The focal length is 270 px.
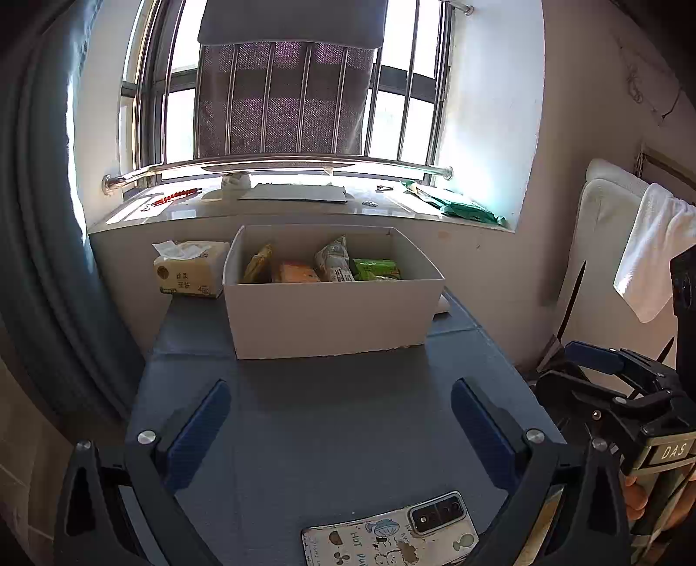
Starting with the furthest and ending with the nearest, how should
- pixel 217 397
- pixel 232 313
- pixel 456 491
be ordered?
pixel 232 313 > pixel 456 491 > pixel 217 397

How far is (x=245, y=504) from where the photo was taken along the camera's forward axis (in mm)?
189

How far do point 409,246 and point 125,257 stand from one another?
24.77 inches

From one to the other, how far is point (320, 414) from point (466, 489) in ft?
0.633

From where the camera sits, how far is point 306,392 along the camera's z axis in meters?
0.316

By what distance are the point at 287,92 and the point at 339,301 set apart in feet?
2.722

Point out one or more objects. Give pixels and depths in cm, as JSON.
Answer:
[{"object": "snack box", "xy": [333, 316], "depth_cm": 32.9}]

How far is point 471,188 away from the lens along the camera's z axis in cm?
84.4

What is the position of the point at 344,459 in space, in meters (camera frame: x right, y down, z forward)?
(0.001, 0.166, 0.248)

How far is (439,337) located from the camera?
16.87 inches

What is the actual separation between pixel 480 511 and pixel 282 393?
274mm

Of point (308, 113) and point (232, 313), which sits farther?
point (308, 113)

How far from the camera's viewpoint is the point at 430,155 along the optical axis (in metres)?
0.970

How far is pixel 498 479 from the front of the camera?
2.40 inches

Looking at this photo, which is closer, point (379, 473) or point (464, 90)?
point (379, 473)

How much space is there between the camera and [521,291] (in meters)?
0.827

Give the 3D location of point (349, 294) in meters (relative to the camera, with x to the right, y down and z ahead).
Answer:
(0.008, -0.009, 0.315)

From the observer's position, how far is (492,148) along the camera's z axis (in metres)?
0.692
